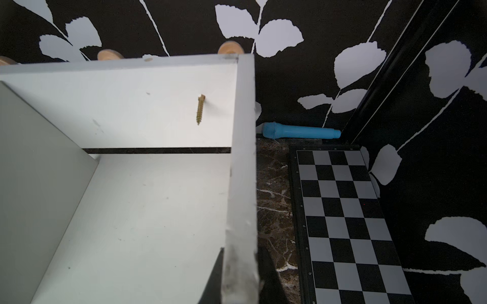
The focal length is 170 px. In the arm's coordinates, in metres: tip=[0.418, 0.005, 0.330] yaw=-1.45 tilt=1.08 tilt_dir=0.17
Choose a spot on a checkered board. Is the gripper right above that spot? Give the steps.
Checkered board: pixel (350, 269)
Going straight down, the gripper lands at: (250, 254)
Error right in the picture ≈ 0.170 m
Error up in the picture ≈ 0.010 m, after correcting for the viewing angle (in raw pixels, the point is below the landing spot)
Picture right, in the arm's axes = (cos(yaw), sin(yaw)) = (cos(-1.45), sin(-1.45)) = (0.121, -0.993)
Picture up, in the arm's axes = (-sin(yaw), cos(yaw)) = (0.993, 0.121)
Move = error right · picture right + error up · picture up = 0.170 · (0.121, -0.993) + 0.010 · (0.993, 0.121) = (0.030, -0.168) m
New position = tip + move = (0.418, 0.005) + (0.030, -0.168) = (0.448, -0.163) m
Distance to move = √(0.030² + (-0.168)²) = 0.171 m
Lined up (within 0.02 m)? 0.171 ≥ 0.02, so no
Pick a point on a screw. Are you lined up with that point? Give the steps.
Screw: pixel (202, 97)
Going straight down, the gripper lands at: (250, 254)
Error right in the picture ≈ -0.033 m
Error up in the picture ≈ 0.098 m
Picture right, in the arm's axes = (cos(yaw), sin(yaw)) = (cos(-1.45), sin(-1.45)) = (0.121, -0.993)
Picture up, in the arm's axes = (-sin(yaw), cos(yaw)) = (0.993, 0.121)
Move = error right · picture right + error up · picture up = -0.033 · (0.121, -0.993) + 0.098 · (0.993, 0.121) = (0.093, 0.045) m
New position = tip + move = (0.418, 0.005) + (0.093, 0.045) = (0.511, 0.050) m
Distance to move = √(0.093² + 0.045²) = 0.103 m
Lined up (within 0.02 m)? 0.103 ≥ 0.02, so no
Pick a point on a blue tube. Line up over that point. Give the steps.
Blue tube: pixel (274, 130)
Going straight down, the gripper lands at: (250, 254)
Error right in the picture ≈ 0.065 m
Error up in the picture ≈ 0.329 m
Picture right, in the arm's axes = (cos(yaw), sin(yaw)) = (cos(-1.45), sin(-1.45)) = (0.121, -0.993)
Picture up, in the arm's axes = (-sin(yaw), cos(yaw)) = (0.993, 0.121)
Move = error right · picture right + error up · picture up = 0.065 · (0.121, -0.993) + 0.329 · (0.993, 0.121) = (0.335, -0.025) m
New position = tip + move = (0.418, 0.005) + (0.335, -0.025) = (0.753, -0.020) m
Distance to move = √(0.335² + (-0.025)²) = 0.336 m
Already lined up (within 0.02 m)? 0.336 ≥ 0.02, so no
